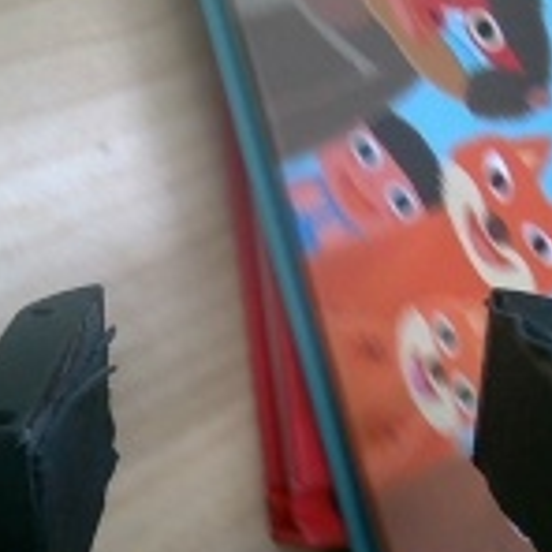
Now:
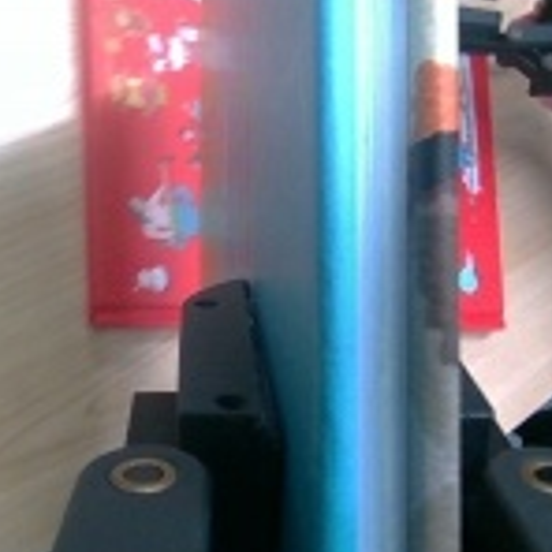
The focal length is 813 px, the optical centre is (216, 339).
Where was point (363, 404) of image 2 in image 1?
moved
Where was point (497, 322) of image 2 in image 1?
out of view
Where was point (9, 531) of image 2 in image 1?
out of view
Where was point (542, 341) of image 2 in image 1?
out of view
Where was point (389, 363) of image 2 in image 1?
moved
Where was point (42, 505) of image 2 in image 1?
out of view
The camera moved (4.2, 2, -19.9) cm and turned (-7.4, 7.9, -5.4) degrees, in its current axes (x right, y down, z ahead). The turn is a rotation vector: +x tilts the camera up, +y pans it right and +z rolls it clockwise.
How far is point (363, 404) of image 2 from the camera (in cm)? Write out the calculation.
Match in image 1: it moved, so can't triangulate
Depth by eye ≈ 6.7 cm
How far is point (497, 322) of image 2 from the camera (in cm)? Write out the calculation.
Match in image 1: out of view, so can't triangulate
Depth by eye ≈ 45.5 cm
